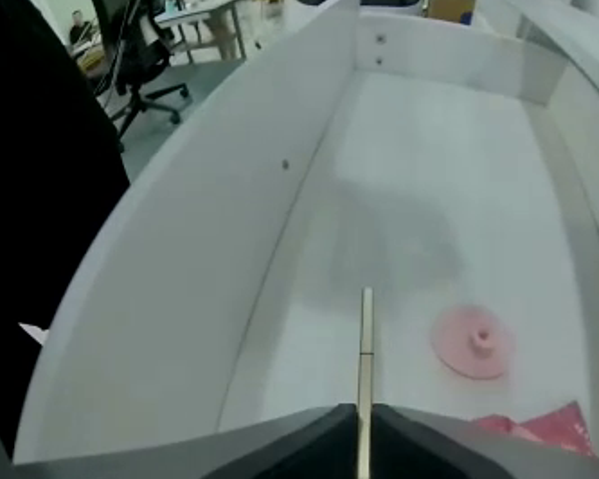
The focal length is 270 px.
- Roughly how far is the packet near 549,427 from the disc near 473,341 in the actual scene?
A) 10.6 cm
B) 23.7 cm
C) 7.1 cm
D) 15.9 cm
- C
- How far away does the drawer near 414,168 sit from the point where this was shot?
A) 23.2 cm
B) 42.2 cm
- A
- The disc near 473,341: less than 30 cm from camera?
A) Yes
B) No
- A
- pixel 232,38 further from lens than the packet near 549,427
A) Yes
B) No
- A
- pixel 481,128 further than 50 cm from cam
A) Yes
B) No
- B
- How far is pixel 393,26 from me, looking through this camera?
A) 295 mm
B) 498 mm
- A
